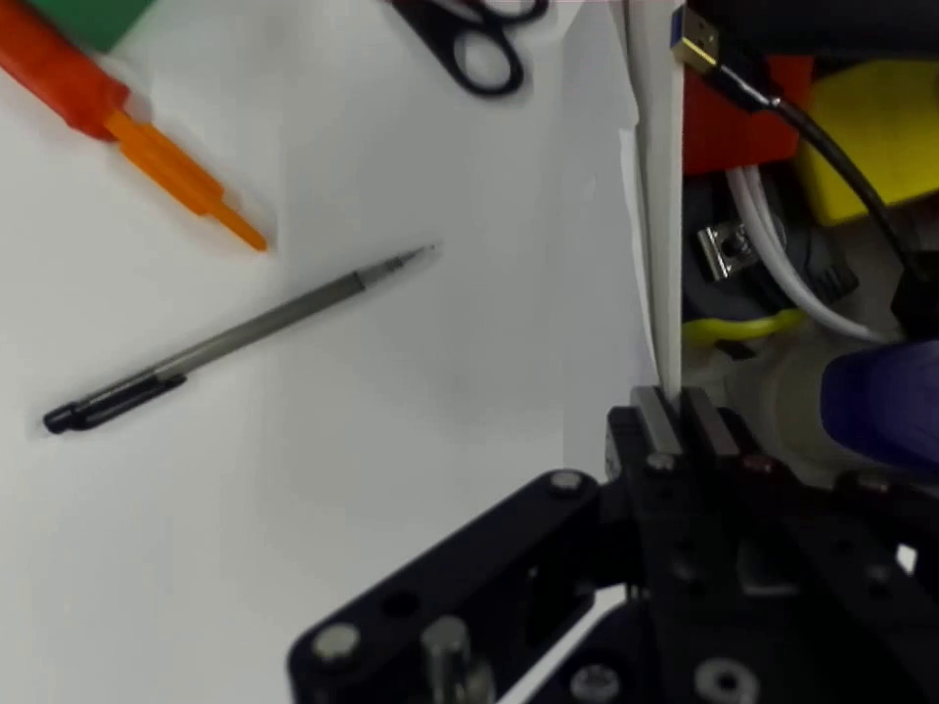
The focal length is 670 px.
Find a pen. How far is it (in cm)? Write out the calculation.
Position in the image: (245, 333)
Endpoints: (47, 430), (407, 265)
Apparent size = sqrt((407 - 47)^2 + (430 - 265)^2) = 396 px
Physical size ≈ 14.0 cm
Distance = focal length * physical size / apparent size = 670 * 14.0 / 396 = 23.7 cm
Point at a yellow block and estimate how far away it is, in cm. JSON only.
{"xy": [887, 138], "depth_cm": 23.1}
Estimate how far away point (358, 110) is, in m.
0.250
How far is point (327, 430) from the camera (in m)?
0.267
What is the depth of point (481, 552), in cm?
10.0
